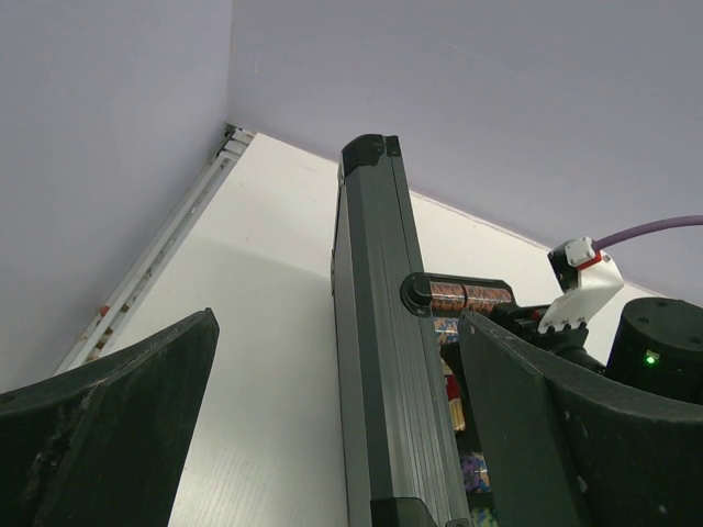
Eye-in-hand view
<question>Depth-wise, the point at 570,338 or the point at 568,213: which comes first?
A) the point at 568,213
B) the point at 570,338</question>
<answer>B)</answer>
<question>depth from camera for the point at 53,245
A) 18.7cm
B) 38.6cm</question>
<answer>B)</answer>
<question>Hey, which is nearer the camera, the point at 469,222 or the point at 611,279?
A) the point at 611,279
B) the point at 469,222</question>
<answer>A)</answer>
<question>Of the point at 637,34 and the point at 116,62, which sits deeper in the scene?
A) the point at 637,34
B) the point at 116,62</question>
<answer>A)</answer>
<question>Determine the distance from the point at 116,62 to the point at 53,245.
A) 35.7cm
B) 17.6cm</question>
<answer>B)</answer>
